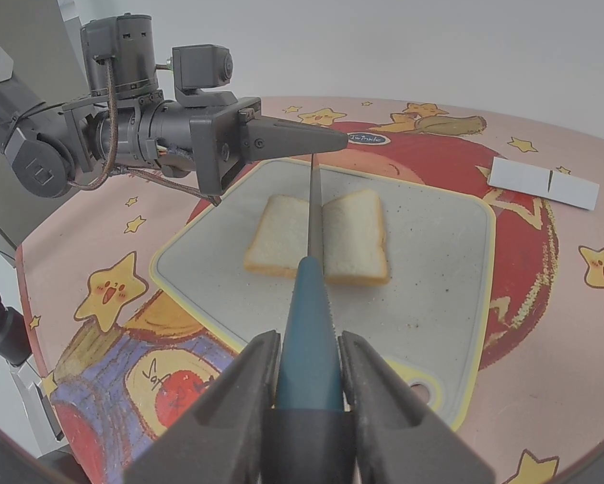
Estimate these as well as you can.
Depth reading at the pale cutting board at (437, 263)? Maybe 16.4 cm.
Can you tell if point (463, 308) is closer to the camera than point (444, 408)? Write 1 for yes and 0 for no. 0
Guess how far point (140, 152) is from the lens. Point (140, 152) sits about 16.0 cm away.
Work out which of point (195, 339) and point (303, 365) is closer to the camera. I'd say point (303, 365).
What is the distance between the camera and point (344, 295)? Maybe 16.4 cm.
